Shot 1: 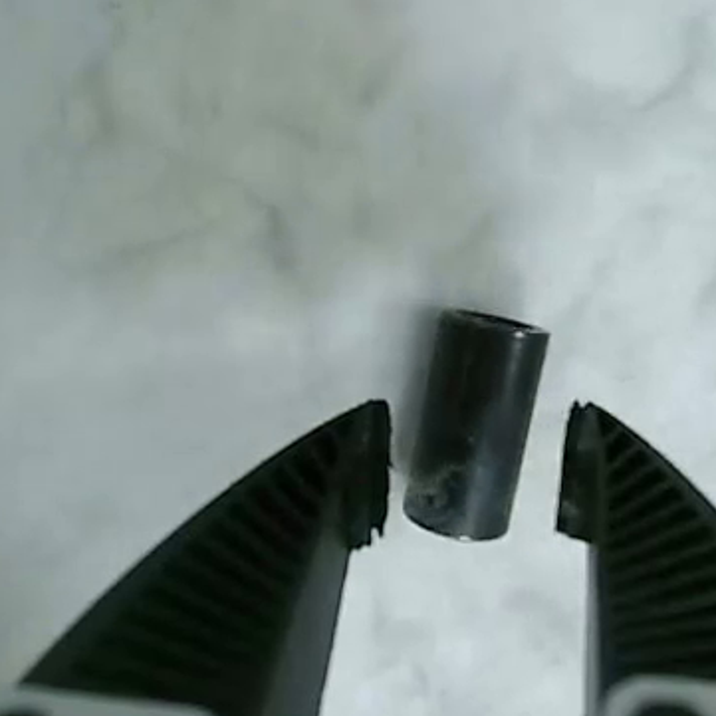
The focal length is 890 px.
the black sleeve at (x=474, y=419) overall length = 3.5 centimeters
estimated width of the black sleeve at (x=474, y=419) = 1.7 centimeters
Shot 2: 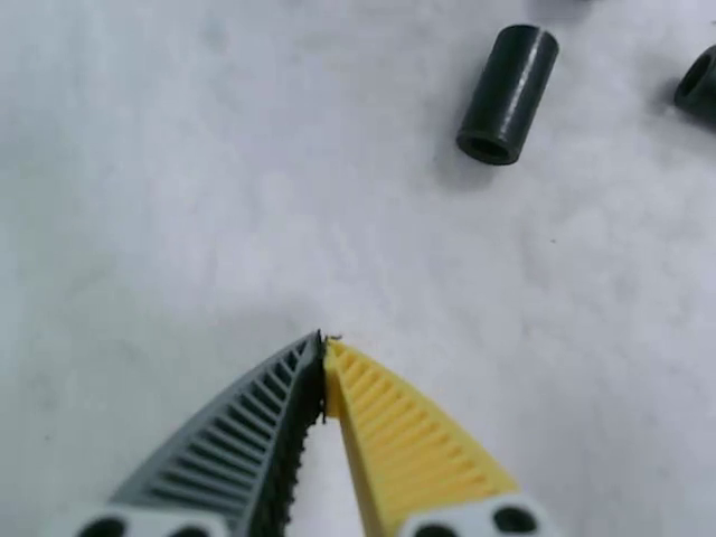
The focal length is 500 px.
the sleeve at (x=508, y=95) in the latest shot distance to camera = 13.3 centimeters
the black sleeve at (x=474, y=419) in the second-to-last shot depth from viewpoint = 13.6 centimeters
